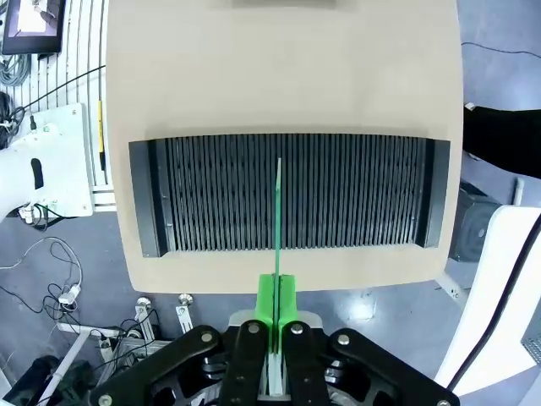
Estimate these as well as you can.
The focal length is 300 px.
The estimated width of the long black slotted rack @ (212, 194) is 7.0 in.
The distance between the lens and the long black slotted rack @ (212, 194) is 17.5 in.
